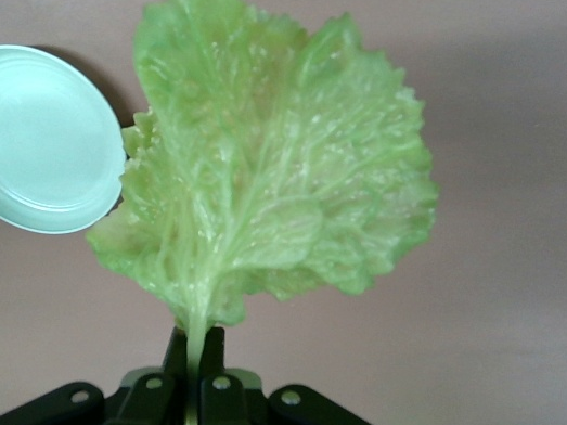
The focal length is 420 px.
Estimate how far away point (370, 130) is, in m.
0.127
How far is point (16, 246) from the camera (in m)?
0.513
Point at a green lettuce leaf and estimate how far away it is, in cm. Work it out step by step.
Pixel: (276, 177)
Opposite edges: (124, 141), (432, 214)
Apparent size = sqrt((432 - 124)**2 + (214 - 141)**2) = 317 px
True size ~ 10.5 cm
Depth = focal length * true size / apparent size = 420 * 10.5 / 317 = 13.9 cm
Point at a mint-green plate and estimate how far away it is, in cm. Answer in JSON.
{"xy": [28, 132], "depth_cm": 43.8}
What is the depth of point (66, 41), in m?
0.398
